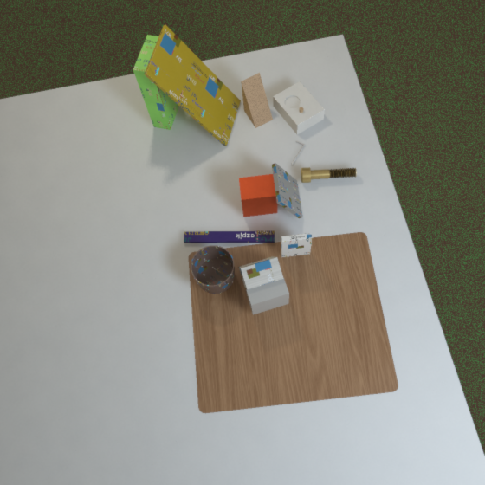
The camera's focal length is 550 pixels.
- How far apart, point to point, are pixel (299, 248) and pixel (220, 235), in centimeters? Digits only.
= 16.3
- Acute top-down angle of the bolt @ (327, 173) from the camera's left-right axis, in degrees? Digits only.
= 2
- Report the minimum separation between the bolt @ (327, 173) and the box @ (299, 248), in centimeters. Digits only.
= 14.3
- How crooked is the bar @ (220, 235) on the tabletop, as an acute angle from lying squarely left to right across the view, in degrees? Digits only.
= 1
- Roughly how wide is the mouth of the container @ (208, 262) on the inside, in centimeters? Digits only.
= 7.8
